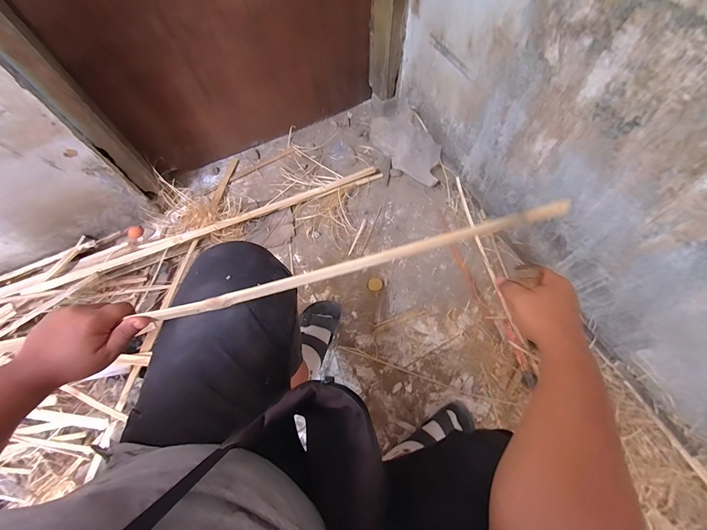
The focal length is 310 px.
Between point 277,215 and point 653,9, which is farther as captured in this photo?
point 277,215

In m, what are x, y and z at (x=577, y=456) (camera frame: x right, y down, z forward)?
(0.193, 0.165, 0.265)

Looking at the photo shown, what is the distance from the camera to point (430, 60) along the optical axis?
35.15 inches

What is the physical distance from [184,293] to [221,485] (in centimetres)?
24.4

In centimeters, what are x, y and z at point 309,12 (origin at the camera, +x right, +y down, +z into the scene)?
(-12.3, -70.4, 85.9)

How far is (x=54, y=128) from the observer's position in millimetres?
674

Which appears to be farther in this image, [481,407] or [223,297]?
[481,407]

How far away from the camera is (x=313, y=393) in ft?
1.170

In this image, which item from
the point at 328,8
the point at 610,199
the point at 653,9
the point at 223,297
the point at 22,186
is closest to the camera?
the point at 223,297

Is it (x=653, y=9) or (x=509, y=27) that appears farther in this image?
(x=509, y=27)

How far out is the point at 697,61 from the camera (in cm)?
43.1

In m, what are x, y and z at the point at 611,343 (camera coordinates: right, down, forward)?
(0.643, 0.197, 0.769)

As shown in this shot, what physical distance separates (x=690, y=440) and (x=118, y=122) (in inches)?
60.18

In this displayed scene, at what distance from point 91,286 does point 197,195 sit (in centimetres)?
38.9

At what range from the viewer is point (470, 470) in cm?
37.1

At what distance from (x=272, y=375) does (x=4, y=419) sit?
0.280 metres

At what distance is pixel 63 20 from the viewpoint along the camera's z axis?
2.061ft

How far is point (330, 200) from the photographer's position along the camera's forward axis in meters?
0.971

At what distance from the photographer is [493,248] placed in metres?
0.902

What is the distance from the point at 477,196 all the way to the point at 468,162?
11.6 centimetres

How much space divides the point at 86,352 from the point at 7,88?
0.595 meters

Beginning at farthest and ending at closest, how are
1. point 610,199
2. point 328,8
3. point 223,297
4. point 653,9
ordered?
point 328,8
point 610,199
point 653,9
point 223,297

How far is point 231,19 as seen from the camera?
778 millimetres
